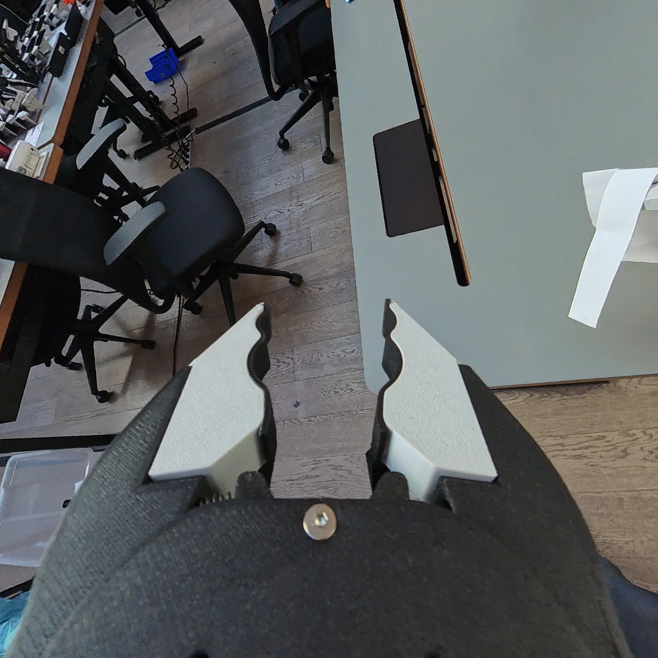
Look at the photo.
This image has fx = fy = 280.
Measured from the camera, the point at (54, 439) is 118 cm away.
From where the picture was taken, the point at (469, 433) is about 7 cm away.
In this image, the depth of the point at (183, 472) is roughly 6 cm.
